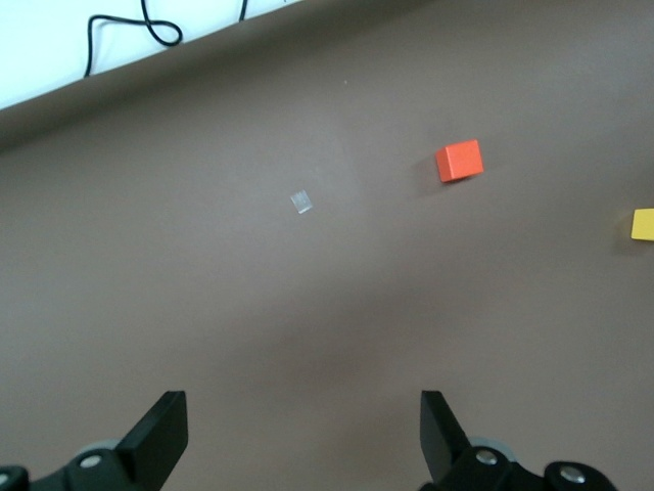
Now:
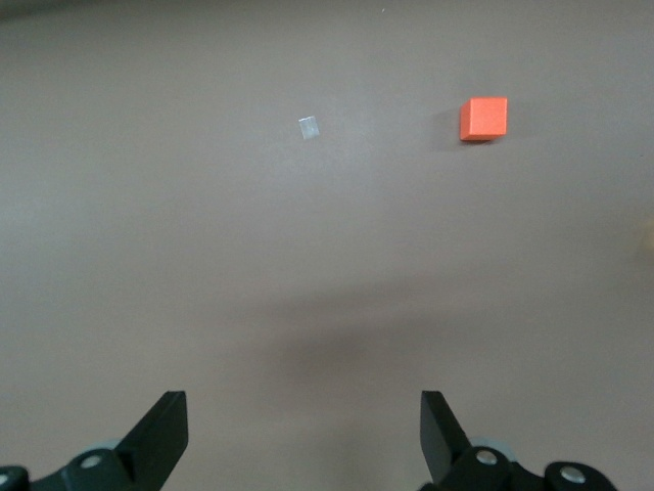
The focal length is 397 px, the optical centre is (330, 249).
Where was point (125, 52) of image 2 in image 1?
[106, 168]
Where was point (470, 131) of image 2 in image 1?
[452, 175]
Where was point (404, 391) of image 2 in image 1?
hidden
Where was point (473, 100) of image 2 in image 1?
[448, 148]
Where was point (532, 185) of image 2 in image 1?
[514, 208]
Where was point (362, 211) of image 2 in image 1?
[368, 267]
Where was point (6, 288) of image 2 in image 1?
[23, 430]
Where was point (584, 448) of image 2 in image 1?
[619, 435]
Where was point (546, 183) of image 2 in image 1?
[525, 204]
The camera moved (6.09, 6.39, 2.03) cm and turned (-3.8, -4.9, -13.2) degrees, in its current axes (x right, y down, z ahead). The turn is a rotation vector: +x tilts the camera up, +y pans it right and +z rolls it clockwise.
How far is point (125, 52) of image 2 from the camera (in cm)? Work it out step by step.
Same point in image 1: (106, 168)
Lens distortion: small
Without the rotation = (106, 168) rotated by (3.8, 4.9, 13.2) degrees = (171, 100)
Parallax in y = 100 − 52 = 48 px
Pixels from centre = 100 − 249 = -149 px
Depth = (focal length × move down − pixels from centre × move ahead) / parallax = (397 × 6.39 − (-149) × 2.03) / 48 = (2536.83 − (-302.47)) / 48 = 2839.3 / 48 = 59.2 cm
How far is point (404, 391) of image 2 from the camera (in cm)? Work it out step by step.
Same point in image 1: hidden, so can't triangulate
Estimated depth ≈ 62.7 cm
